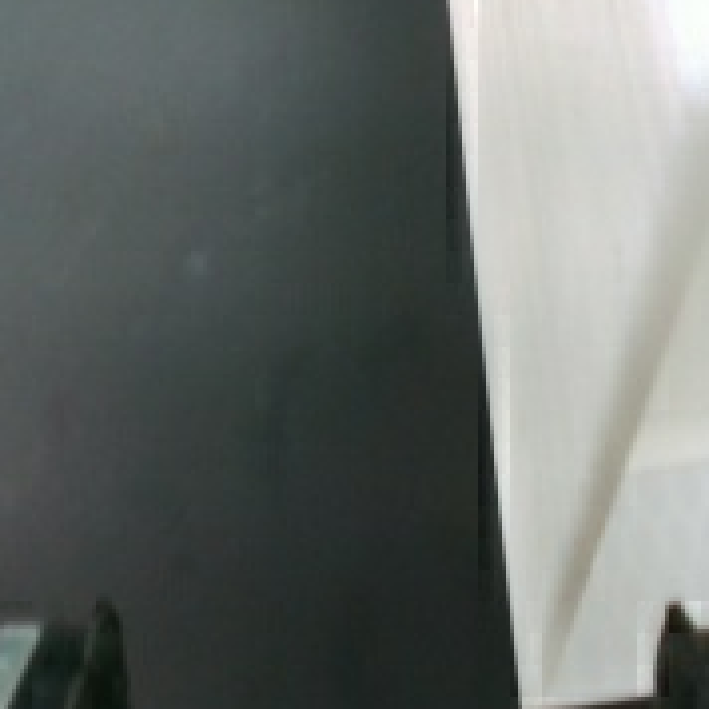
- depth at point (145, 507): 14.5 centimetres
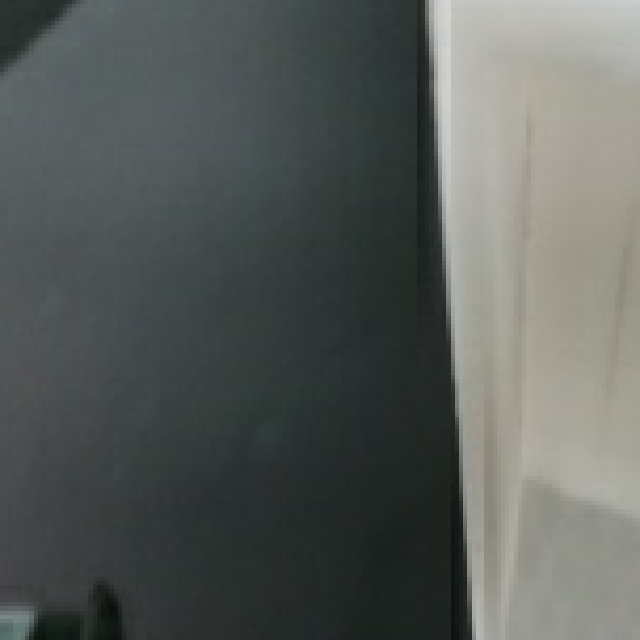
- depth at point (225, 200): 17.5 centimetres
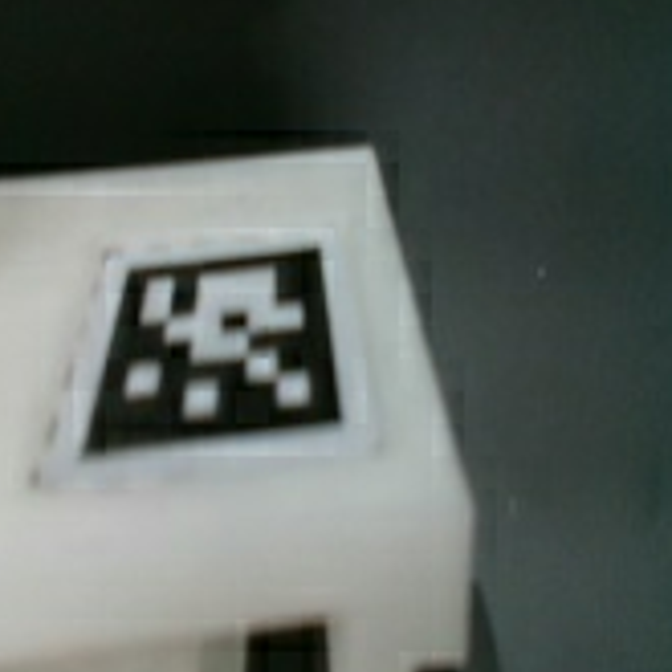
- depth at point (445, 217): 11.0 centimetres
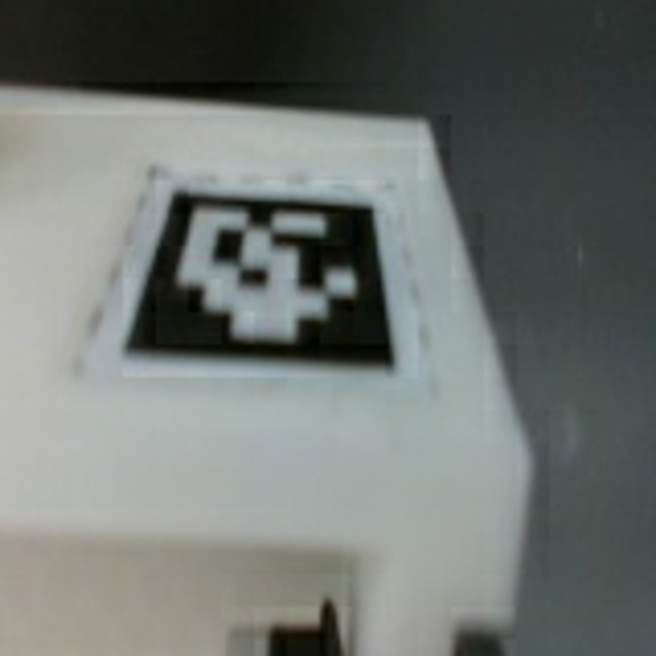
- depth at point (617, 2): 12.5 centimetres
